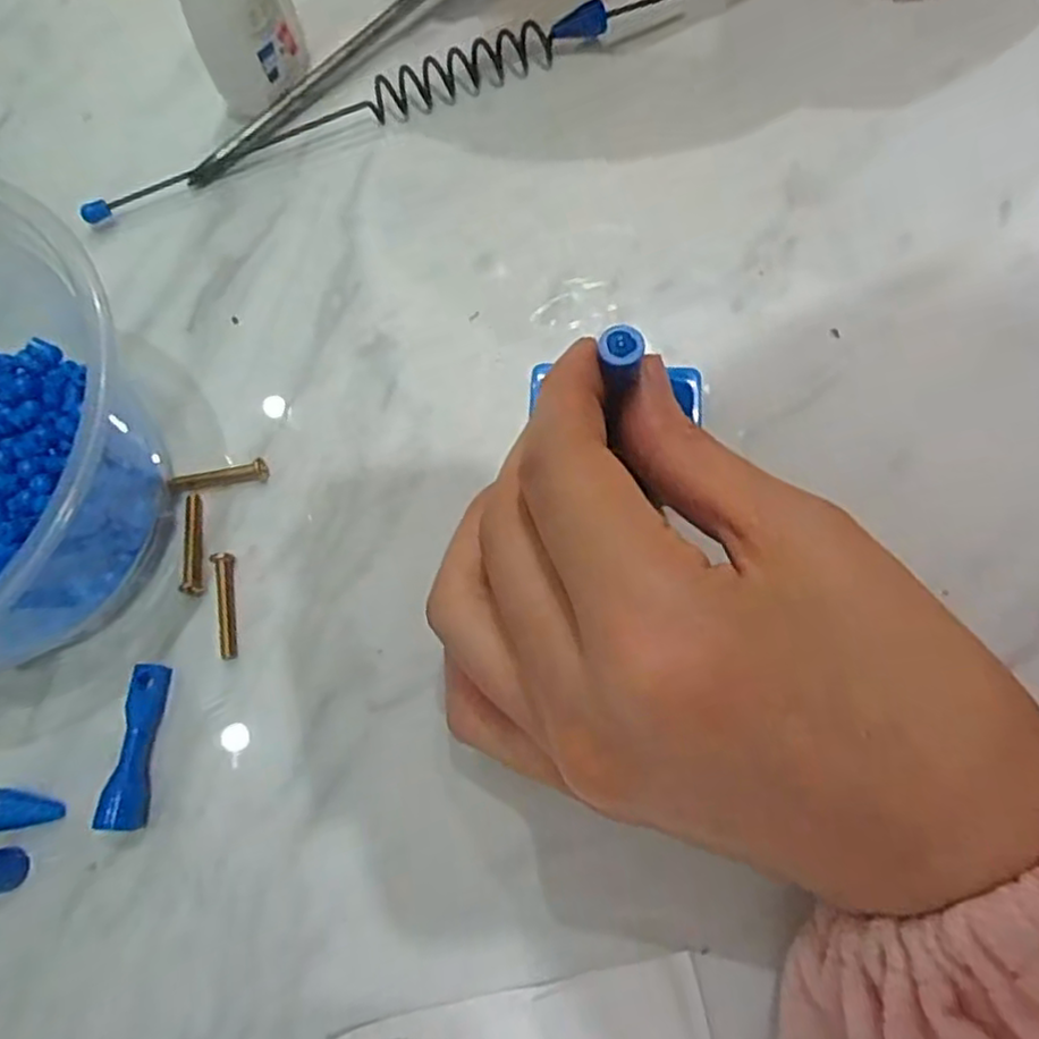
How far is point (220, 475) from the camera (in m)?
0.197
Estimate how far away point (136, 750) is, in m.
0.173
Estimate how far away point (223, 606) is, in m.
0.187
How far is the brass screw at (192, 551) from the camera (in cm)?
19.4
